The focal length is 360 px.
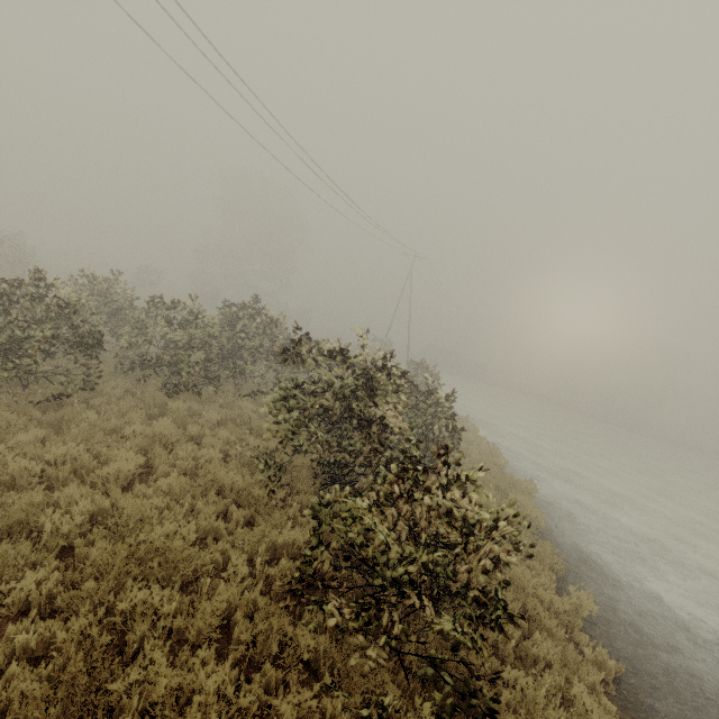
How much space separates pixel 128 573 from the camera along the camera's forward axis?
4.75 meters

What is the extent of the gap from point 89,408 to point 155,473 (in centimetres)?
332

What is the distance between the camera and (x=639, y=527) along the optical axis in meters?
13.3

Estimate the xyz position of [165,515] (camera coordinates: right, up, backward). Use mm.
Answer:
(-3203, -2572, -5941)

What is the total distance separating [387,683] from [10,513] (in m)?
5.24

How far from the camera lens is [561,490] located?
48.2ft

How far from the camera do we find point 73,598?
4000 mm

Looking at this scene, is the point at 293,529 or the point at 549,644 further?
the point at 293,529

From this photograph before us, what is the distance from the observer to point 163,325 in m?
10.4

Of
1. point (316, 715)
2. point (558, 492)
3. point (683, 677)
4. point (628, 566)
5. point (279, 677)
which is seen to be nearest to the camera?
point (316, 715)

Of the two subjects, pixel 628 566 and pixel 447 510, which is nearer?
pixel 447 510

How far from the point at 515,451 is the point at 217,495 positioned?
1625 centimetres

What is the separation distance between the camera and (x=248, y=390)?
1352 cm

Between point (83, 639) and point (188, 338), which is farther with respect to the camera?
point (188, 338)

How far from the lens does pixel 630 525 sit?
13227mm

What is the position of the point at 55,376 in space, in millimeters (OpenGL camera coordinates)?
(-8341, -478, -9867)

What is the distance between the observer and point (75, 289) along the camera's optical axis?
12.1m

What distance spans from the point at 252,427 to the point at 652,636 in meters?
10.6

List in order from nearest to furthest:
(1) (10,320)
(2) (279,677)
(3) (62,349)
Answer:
(2) (279,677) → (1) (10,320) → (3) (62,349)

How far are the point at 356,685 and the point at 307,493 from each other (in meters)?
3.67

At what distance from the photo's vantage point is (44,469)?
6512 mm

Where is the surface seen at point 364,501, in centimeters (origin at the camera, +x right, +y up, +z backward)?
(7, -185, -467)
